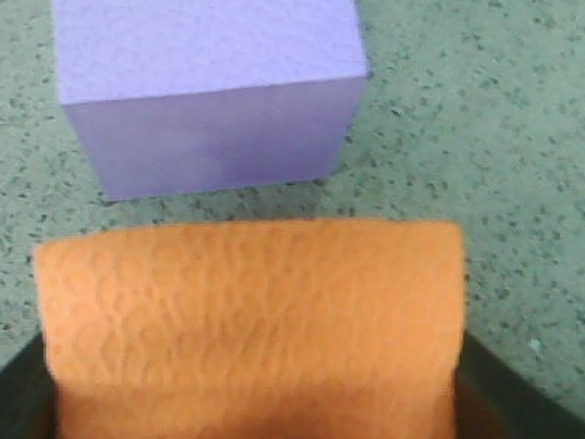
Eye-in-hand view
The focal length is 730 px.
Q: For the surface at (542, 291) and the orange cube seen at (251, 321), which is farther from the camera?
(1) the orange cube seen at (251, 321)
(2) the surface at (542, 291)
A: (2) the surface at (542, 291)
Q: Depth to the surface at (584, 430), please.
(1) 86 mm
(2) 40 mm
A: (1) 86 mm
Q: Camera-to-purple cube seen at (203, 21) range?
(1) 295 mm
(2) 614 mm
(3) 142 mm
(4) 68 mm
A: (3) 142 mm
Q: The surface at (429, 287) is how far from the camera?
(1) 67 mm
(2) 100 mm
(3) 147 mm
(4) 46 mm
A: (2) 100 mm
